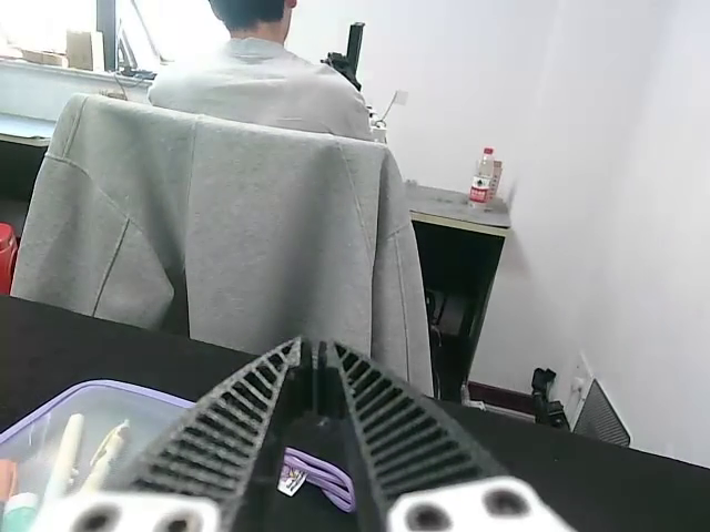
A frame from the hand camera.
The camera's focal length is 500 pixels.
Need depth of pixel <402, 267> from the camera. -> about 688 millimetres
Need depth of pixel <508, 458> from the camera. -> about 419 millimetres
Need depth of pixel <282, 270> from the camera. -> about 619 millimetres
